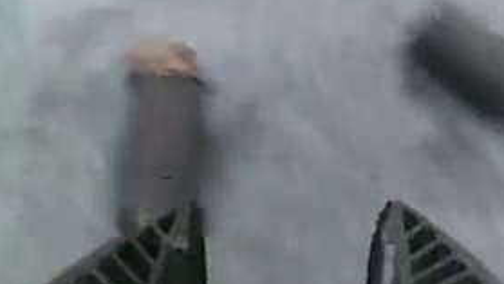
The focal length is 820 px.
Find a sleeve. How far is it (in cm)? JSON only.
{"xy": [159, 143], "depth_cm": 18.3}
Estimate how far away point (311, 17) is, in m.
0.214
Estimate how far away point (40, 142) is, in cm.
19.2
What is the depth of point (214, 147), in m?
0.194
